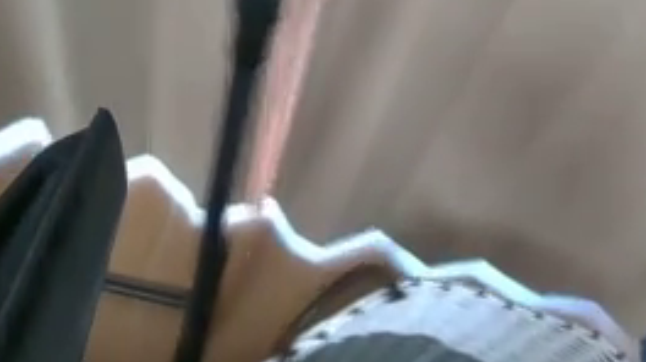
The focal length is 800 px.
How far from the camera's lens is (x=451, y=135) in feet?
3.57

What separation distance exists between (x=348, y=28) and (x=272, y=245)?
417mm

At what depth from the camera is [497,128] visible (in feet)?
3.49

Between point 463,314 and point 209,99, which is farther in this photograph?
point 209,99

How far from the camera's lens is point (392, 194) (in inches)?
46.83

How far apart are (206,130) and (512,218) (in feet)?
1.53

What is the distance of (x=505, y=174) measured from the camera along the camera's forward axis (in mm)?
1136

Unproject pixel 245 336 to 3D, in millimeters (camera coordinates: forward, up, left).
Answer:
(1144, -220, 104)

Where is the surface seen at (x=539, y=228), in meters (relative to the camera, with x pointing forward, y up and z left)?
(1.199, -0.072, -0.331)

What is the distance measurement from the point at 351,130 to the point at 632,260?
45.2 cm

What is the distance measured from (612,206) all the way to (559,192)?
0.08 m

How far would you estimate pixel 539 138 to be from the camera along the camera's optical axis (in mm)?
1070

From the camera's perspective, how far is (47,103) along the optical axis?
111.9 centimetres

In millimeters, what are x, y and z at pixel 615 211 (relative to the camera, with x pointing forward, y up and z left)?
(1117, -44, -417)

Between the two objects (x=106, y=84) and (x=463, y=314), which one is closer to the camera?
(x=463, y=314)

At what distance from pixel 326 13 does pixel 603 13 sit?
29.7cm

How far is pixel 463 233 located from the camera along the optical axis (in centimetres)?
123.7

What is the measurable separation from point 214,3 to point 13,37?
11.66 inches

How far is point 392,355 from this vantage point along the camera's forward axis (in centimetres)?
94.2

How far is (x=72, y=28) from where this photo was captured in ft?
3.09
